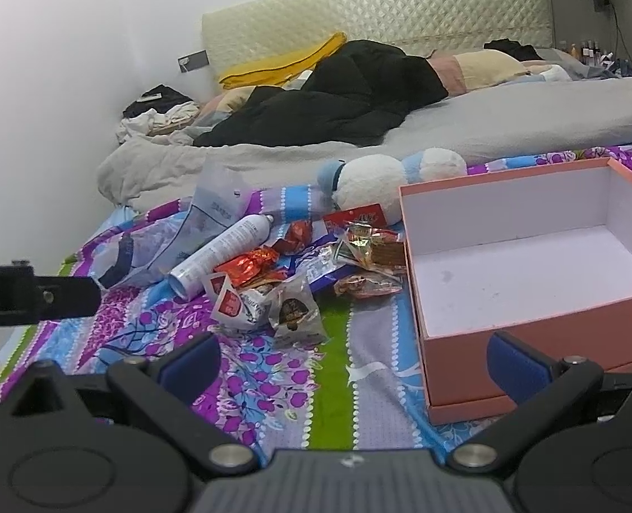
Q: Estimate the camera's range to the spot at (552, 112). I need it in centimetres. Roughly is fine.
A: 82 centimetres from the camera.
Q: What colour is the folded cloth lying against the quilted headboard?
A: Mustard yellow
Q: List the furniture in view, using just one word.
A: Bed
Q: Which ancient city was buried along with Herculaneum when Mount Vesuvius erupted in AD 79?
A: Pompeii
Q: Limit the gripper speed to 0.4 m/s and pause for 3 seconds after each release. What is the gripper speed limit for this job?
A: The gripper speed limit is 0.4 m/s.
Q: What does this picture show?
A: A gripper faces a pile of shiny packets, a white can and an open box on a patterned cloth, with a messy bed behind them.
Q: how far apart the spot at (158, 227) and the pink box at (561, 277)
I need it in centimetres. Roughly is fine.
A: approx 72 centimetres
